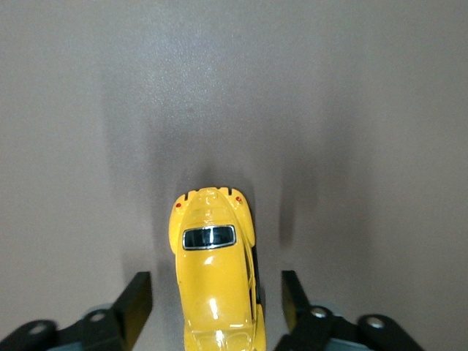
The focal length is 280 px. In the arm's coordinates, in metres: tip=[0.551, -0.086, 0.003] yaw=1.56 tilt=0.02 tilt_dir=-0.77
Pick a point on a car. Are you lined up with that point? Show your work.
Car: at (216, 274)
Going straight down, the gripper lands at: (217, 279)
Error right in the image ~ 0.002 m
Error up in the image ~ 0.012 m
Image right, in the arm's axes = (cos(yaw), sin(yaw)) = (cos(1.56), sin(1.56)) = (0.011, 1.000)
Image up, in the arm's axes = (-sin(yaw), cos(yaw)) = (-1.000, 0.011)
Move = error right * image right + error up * image up = 0.002 * (0.011, 1.000) + 0.012 * (-1.000, 0.011) = (-0.012, 0.002) m
Goal = tip + move = (0.551, -0.086) + (-0.012, 0.002) = (0.539, -0.084) m
Distance to move = sqrt((-0.012)**2 + 0.002**2) = 0.012 m
Lined up (within 0.02 m)? 0.012 < 0.02, so yes
